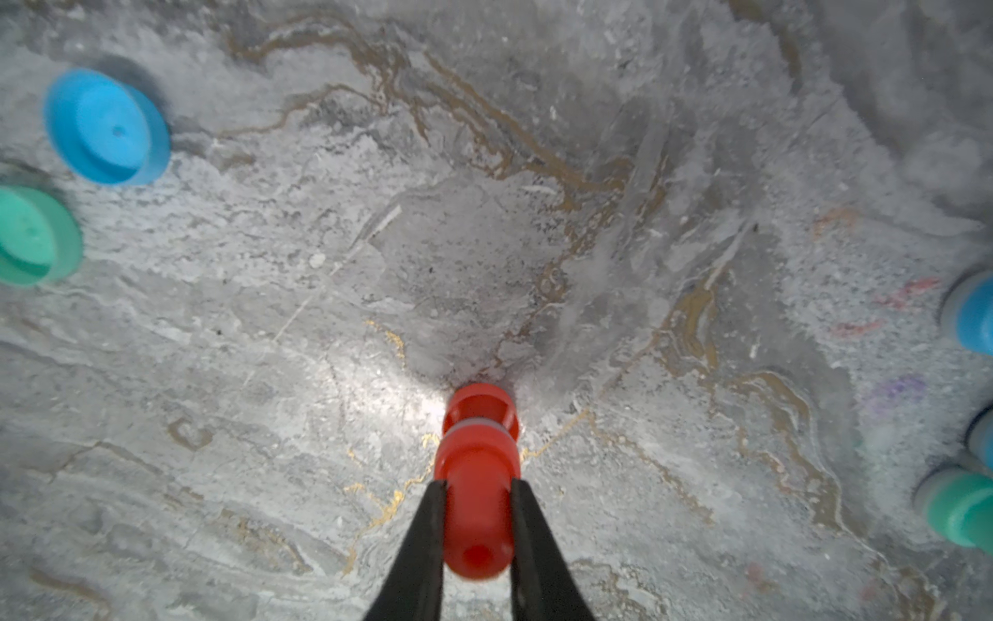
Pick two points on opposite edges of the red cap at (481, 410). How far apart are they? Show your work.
Real span ~ 2.3 cm
Edges: (446, 408), (516, 413)
Apparent span = sqrt((516 - 446)**2 + (413 - 408)**2) = 70 px
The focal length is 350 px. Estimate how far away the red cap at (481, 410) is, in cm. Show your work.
Depth = focal length * real span / apparent span = 350 * 2.3 / 70 = 11.5 cm
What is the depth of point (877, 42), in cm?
9.9
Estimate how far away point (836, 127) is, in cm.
10.5
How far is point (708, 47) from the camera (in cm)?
9.8
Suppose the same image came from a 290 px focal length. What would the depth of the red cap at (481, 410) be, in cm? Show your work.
Depth = focal length * real span / apparent span = 290 * 2.3 / 70 = 9.5 cm
